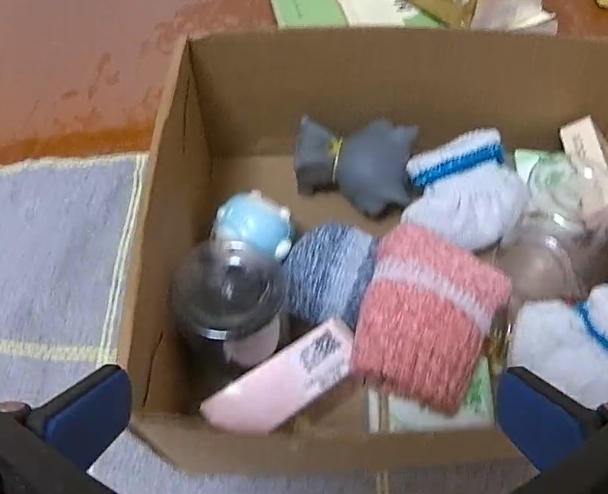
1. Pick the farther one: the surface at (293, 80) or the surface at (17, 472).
The surface at (293, 80)
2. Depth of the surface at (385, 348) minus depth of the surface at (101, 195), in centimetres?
-12.6 centimeters
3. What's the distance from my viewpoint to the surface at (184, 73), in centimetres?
29.7 centimeters
